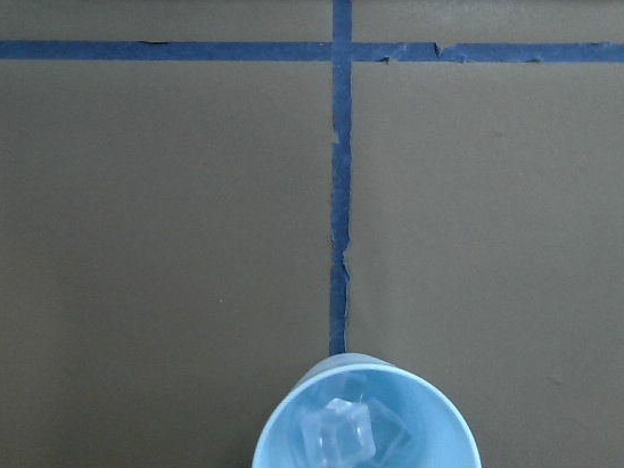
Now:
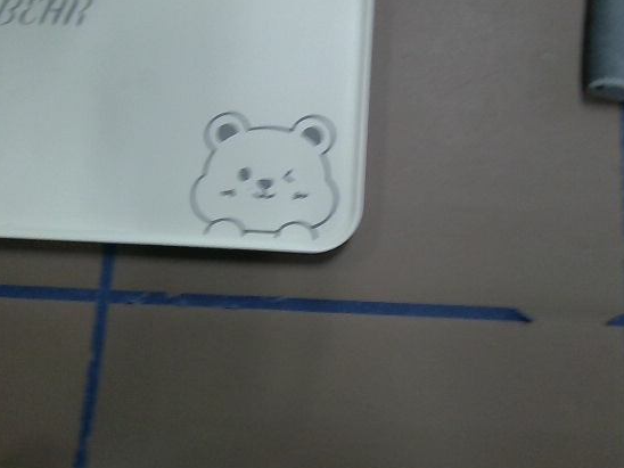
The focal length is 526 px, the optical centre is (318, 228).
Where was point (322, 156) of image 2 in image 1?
out of view
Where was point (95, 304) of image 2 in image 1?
[330, 65]
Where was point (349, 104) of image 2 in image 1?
out of view
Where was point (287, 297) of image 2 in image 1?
[615, 44]
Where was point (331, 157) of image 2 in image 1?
out of view
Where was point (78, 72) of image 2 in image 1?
out of view
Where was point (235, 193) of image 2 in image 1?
out of view
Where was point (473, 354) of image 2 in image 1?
out of view
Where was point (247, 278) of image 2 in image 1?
[554, 18]
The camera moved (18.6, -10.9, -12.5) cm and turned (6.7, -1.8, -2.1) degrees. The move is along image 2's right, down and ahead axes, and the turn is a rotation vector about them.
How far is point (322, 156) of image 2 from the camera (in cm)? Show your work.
Match in image 1: out of view, so can't triangulate
Estimated depth: about 41.4 cm
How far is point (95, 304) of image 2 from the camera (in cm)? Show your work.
Match in image 1: (330, 65)
Lens distortion: small
Without the rotation = (330, 65) rotated by (-6.7, 1.8, 2.1) degrees = (351, 131)
Parallax in x = 351 - 95 = 256 px
Pixels from centre = 351 - 318 = 33 px
Depth = (focal length * move right - pixels from centre * move ahead) / parallax = (526 * 18.6 - 33 * (-12.5)) / 256 = (9783.6 - (-412.5)) / 256 = 10196.1 / 256 = 39.8 cm
